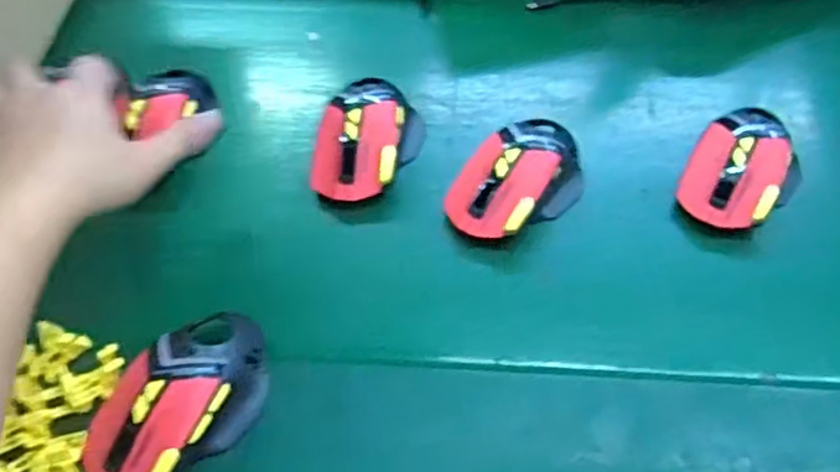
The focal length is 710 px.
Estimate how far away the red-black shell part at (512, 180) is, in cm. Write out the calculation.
Endpoints: (444, 212), (578, 151)
True size ≈ 10.4 cm
Apparent size = √((578 - 444)² + (212 - 151)²) = 147 px
Distance from the camera = focal length × true size / apparent size = 710 × 10.4 / 147 = 50.2 cm
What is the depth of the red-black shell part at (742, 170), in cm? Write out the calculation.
Endpoints: (765, 110), (712, 230)
True size ≈ 9.2 cm
Apparent size = √((765 - 712)² + (230 - 110)²) = 131 px
Distance from the camera = focal length × true size / apparent size = 710 × 9.2 / 131 = 49.9 cm
